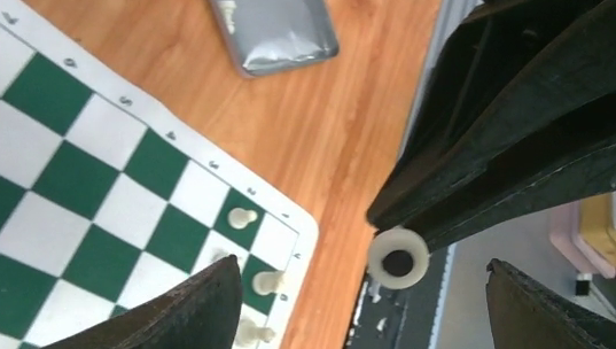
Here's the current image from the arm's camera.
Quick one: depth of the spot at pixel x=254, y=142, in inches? About 16 in
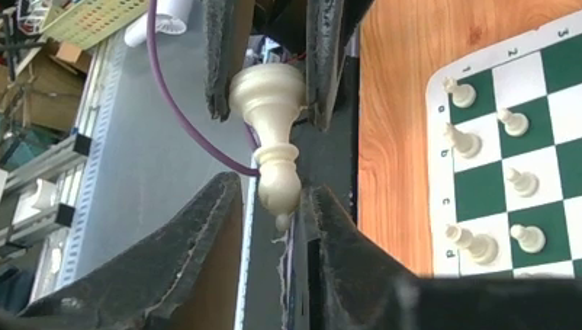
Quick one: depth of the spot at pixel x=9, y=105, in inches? About 129 in
